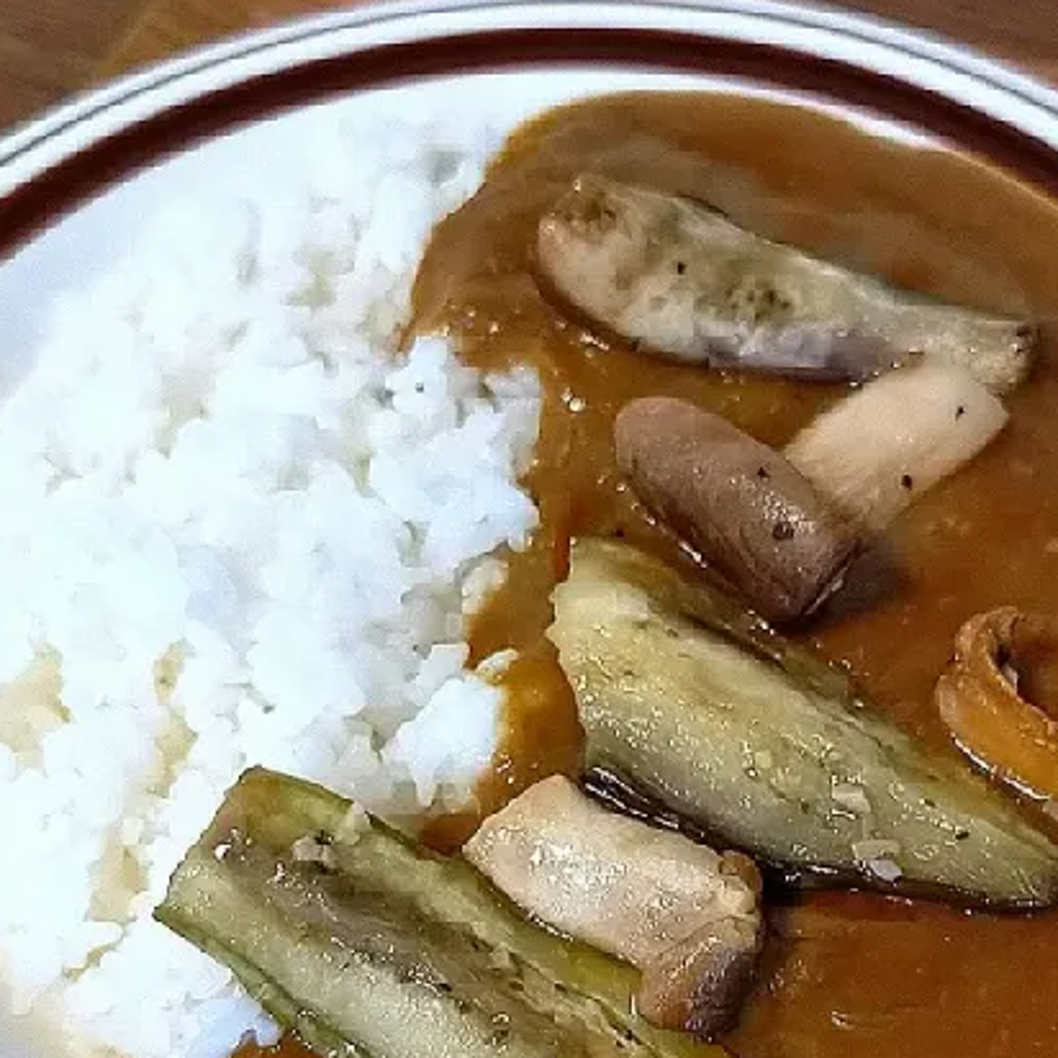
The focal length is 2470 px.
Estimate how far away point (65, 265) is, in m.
0.40
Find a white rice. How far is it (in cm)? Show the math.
Location: (209, 573)
Opposite edges: (32, 1005), (401, 127)
Span in pixels = sqrt((401 - 32)^2 + (1005 - 127)^2) = 952 px
Actual span ≈ 14.0 cm
Distance = focal length * actual span / span in pixels = 2470 * 14.0 / 952 = 36.3 cm
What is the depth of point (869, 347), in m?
0.37
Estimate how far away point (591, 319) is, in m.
0.38
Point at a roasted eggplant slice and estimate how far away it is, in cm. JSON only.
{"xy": [473, 1013], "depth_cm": 30.1}
